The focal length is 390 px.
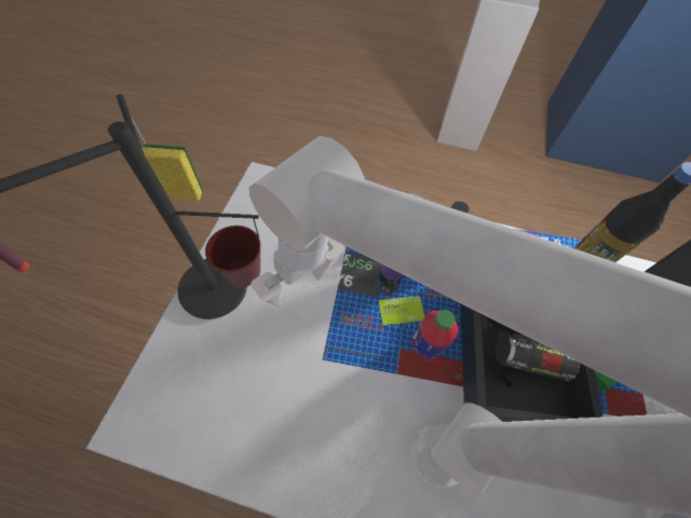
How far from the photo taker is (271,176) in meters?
0.326

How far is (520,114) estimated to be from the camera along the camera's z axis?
2216 mm

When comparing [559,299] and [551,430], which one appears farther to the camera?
[551,430]

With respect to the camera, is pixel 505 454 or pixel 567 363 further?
pixel 567 363

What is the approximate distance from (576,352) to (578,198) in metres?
2.038

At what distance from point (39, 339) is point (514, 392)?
166.3 cm

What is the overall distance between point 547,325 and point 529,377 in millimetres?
597

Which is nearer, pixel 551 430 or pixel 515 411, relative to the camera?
pixel 551 430

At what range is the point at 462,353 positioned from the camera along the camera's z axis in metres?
0.735

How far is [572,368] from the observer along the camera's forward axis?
657mm

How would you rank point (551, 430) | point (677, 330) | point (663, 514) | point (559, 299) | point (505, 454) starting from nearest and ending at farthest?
1. point (677, 330)
2. point (559, 299)
3. point (551, 430)
4. point (505, 454)
5. point (663, 514)

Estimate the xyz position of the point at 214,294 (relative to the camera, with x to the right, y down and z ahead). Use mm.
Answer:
(-261, 70, 769)

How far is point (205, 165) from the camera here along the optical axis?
6.368 ft

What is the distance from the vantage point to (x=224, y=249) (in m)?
0.636

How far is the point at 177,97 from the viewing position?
219.2 cm

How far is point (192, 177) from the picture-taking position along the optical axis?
0.643m

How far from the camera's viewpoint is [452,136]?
2015mm

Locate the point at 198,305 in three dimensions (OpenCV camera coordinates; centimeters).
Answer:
(-28.8, 9.2, 75.5)

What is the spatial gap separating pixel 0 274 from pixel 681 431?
2132 mm

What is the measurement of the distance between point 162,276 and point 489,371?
54.38 inches

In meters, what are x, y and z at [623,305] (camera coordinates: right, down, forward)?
(0.129, 0.022, 0.179)

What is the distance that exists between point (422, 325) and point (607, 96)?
1.678m

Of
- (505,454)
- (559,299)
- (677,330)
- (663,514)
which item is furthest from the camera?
(663,514)
